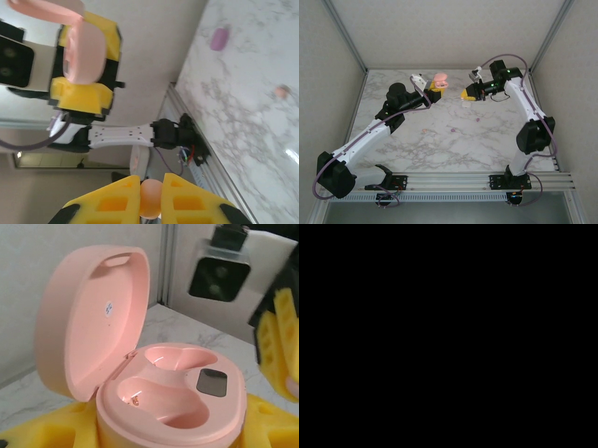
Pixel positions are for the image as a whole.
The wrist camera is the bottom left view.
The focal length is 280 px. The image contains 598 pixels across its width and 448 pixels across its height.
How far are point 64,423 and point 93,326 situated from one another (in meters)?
0.028

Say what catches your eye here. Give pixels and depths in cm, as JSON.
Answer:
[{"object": "pink charging case", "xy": [170, 417], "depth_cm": 7.5}]

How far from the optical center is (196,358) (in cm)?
10.4

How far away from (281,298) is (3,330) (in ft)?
1.696

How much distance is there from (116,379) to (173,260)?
808 mm

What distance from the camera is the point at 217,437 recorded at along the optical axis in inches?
2.40

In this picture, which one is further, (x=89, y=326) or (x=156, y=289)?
(x=156, y=289)

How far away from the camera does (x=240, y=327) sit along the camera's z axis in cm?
80.0

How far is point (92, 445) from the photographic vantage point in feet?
0.207

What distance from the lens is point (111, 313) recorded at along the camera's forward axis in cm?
9.4

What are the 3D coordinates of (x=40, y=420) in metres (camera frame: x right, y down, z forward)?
(-0.027, 0.021, 0.072)

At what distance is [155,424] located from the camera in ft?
0.204

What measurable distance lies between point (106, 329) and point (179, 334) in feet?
2.153

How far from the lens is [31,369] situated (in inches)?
24.16

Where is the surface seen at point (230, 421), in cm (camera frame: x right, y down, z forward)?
(1.9, 2.0, 6.5)

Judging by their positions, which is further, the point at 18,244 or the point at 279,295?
the point at 18,244

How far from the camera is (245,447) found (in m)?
0.062

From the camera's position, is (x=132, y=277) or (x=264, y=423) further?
(x=132, y=277)
